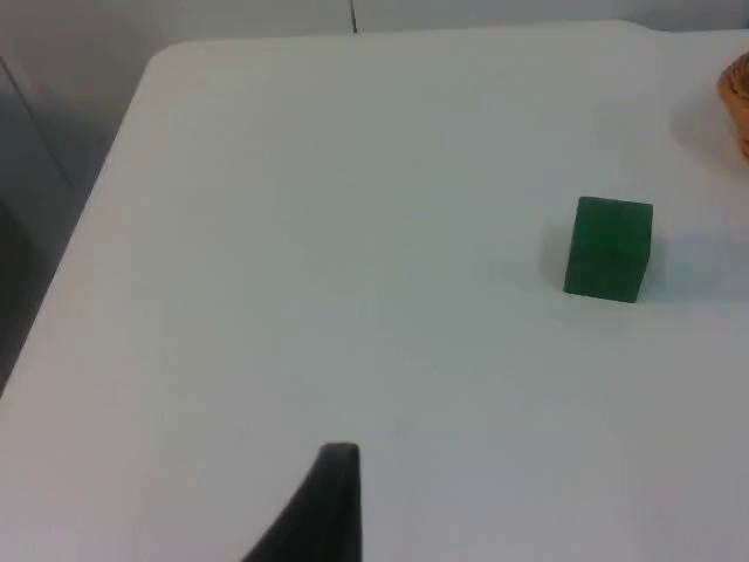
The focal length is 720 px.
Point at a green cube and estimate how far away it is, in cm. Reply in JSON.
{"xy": [610, 252], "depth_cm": 46.7}
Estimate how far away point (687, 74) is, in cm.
66.0
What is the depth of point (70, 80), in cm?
80.5
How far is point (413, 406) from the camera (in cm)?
45.8
